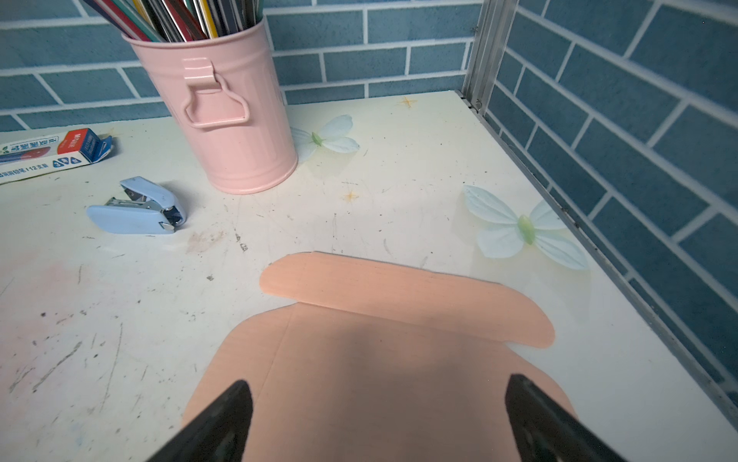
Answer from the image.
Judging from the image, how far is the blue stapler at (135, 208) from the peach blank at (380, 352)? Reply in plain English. As the crow flies, the blue stapler at (135, 208) to the peach blank at (380, 352) is 218 millimetres.
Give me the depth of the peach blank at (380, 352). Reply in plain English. The camera is separated from the peach blank at (380, 352) by 166 millimetres.
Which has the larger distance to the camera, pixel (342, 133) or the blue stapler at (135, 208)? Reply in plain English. Between pixel (342, 133) and the blue stapler at (135, 208), the more distant from the lens is pixel (342, 133).
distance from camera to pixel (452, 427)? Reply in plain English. Pixel (452, 427) is at a depth of 143 millimetres.
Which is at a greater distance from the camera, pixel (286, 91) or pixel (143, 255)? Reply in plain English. In this photo, of pixel (286, 91) and pixel (143, 255), the more distant one is pixel (286, 91).
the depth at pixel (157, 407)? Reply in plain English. The range from the camera to pixel (157, 407) is 148 millimetres.
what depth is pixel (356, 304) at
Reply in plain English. The camera depth at pixel (356, 304) is 186 millimetres.
